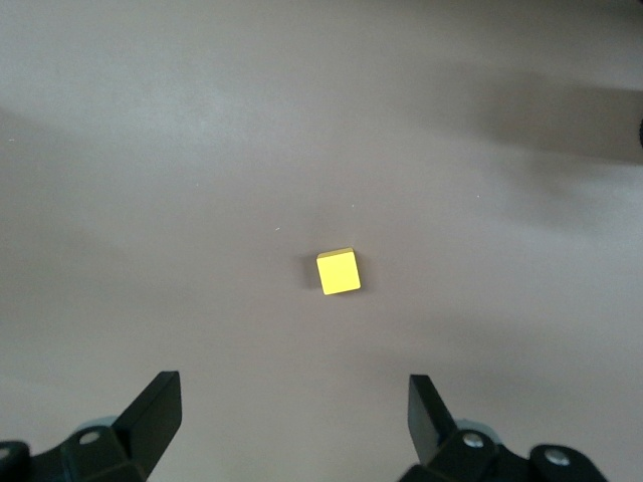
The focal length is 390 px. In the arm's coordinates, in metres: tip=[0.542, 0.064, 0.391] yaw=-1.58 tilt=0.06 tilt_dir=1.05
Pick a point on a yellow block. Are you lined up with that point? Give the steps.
Yellow block: at (336, 265)
Going straight down, the gripper lands at: (327, 265)
Error right in the image ≈ 0.011 m
Error up in the image ≈ -0.001 m
Image right, in the arm's axes = (cos(yaw), sin(yaw)) = (cos(-1.58), sin(-1.58)) = (-0.009, -1.000)
Image up, in the arm's axes = (-sin(yaw), cos(yaw)) = (1.000, -0.009)
Move = error right × image right + error up × image up = 0.011 × (-0.009, -1.000) + (-0.001) × (1.000, -0.009) = (-0.001, -0.011) m
New position = tip + move = (0.542, 0.064) + (-0.001, -0.011) = (0.541, 0.053) m
Distance to move = √((-0.001)² + (-0.011)²) = 0.011 m
Lined up (within 0.02 m)? 0.011 < 0.02, so yes
